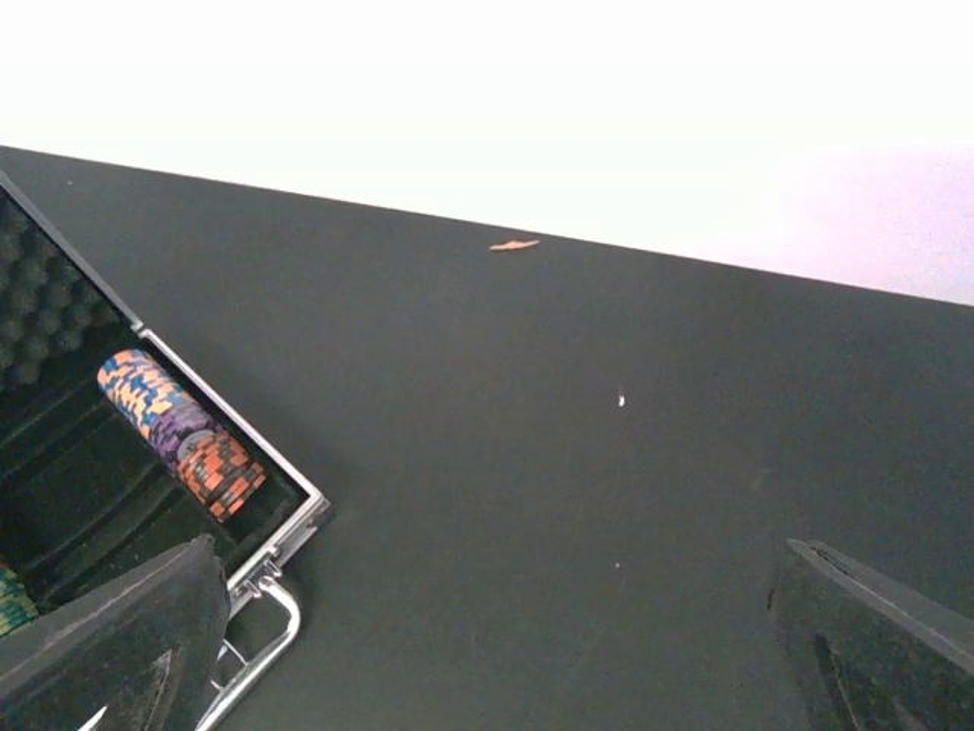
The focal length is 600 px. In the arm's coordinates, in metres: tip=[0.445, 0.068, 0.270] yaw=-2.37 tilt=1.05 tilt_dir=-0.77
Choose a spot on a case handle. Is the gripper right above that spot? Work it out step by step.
Case handle: at (265, 661)
Where the gripper would land: (523, 712)
Offset right in the image ≈ -0.142 m
Offset up in the image ≈ 0.024 m
Image right, in the arm's axes = (cos(yaw), sin(yaw)) = (cos(-2.37), sin(-2.37)) = (-0.717, -0.697)
Image up, in the arm's axes = (-sin(yaw), cos(yaw)) = (0.697, -0.717)
Move = offset right · image right + offset up · image up = -0.142 · (-0.717, -0.697) + 0.024 · (0.697, -0.717) = (0.119, 0.082) m
New position = tip + move = (0.445, 0.068) + (0.119, 0.082) = (0.564, 0.150) m
Length of the move = √(0.119² + 0.082²) = 0.145 m
Lined up (within 0.02 m)? 0.145 ≥ 0.02, so no
